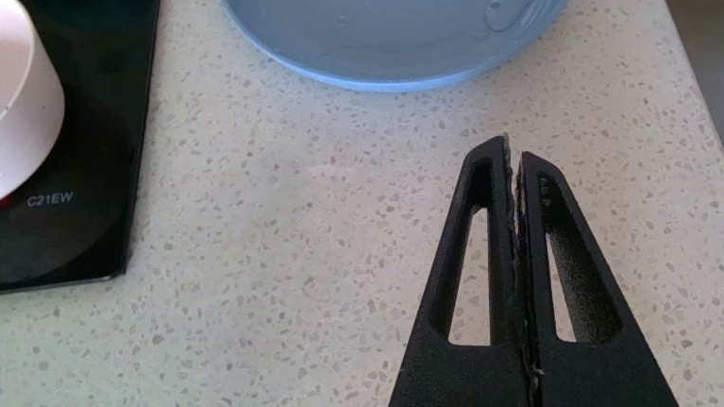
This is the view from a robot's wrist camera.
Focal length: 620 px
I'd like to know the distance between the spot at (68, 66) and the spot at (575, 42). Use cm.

Approx. 28.7 centimetres

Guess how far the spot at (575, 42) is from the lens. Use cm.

Approx. 32.8 centimetres

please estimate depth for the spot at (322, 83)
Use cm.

Approx. 34.1 centimetres

